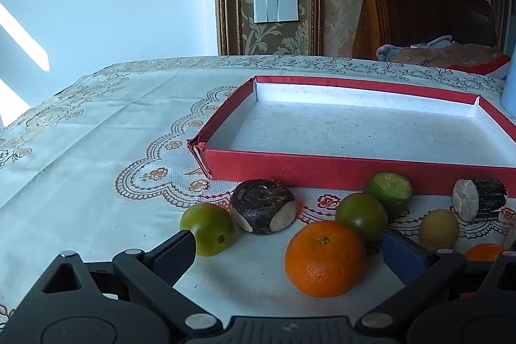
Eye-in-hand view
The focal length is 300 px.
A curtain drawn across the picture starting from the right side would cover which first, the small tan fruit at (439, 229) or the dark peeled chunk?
The small tan fruit
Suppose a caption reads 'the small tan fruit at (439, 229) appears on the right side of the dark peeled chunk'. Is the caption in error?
No
